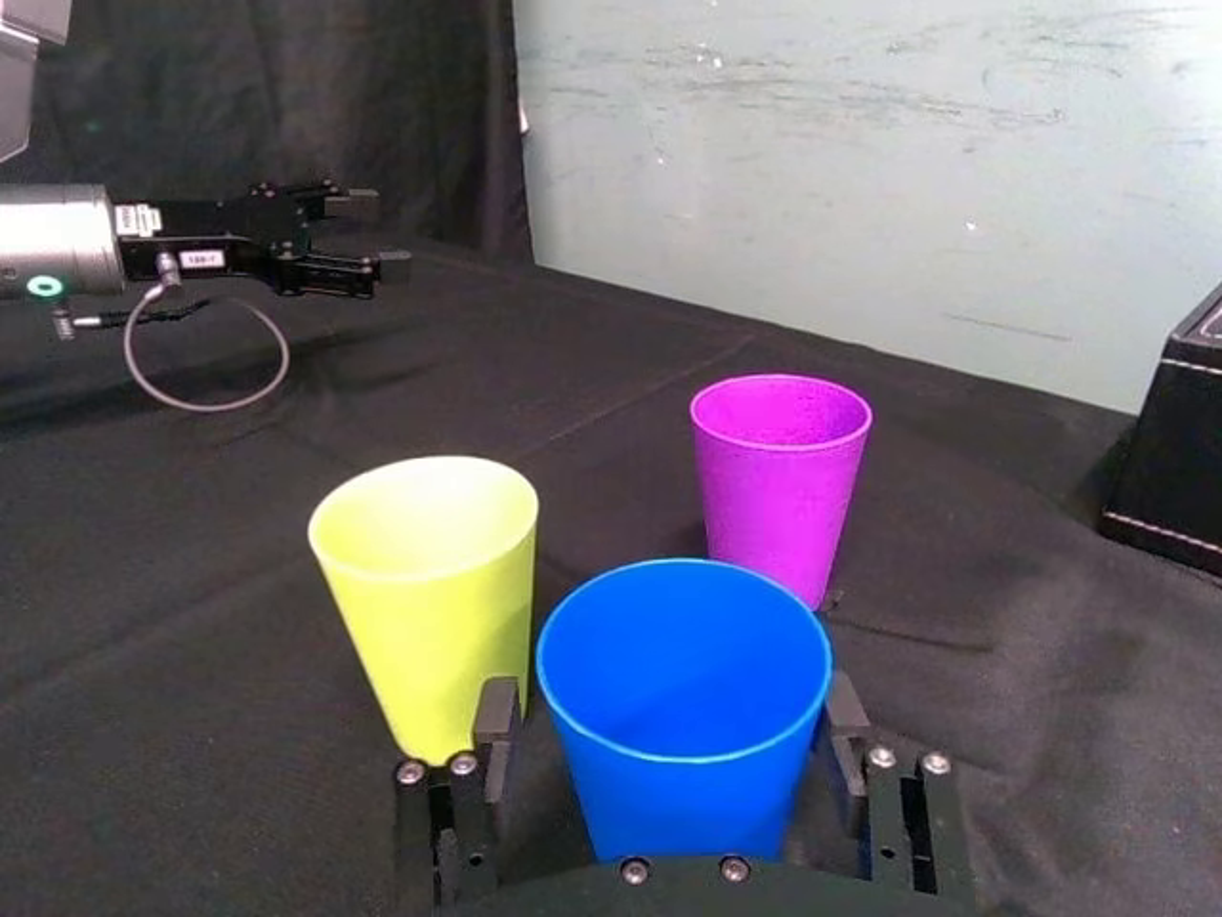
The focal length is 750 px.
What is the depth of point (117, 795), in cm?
22.6
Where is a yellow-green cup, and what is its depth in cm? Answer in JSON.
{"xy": [422, 543], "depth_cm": 24.4}
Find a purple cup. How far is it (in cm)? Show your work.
Location: (778, 459)
Opposite edges: (695, 459), (849, 502)
Size in pixels = √((849 − 695)² + (502 − 459)²) = 160 px
True size ≈ 5.6 cm
Distance = focal length × true size / size in pixels = 750 × 5.6 / 160 = 26.2 cm
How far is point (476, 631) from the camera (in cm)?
20.2
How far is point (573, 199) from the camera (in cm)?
106.7
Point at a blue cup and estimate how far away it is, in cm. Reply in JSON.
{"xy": [684, 669], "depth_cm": 19.3}
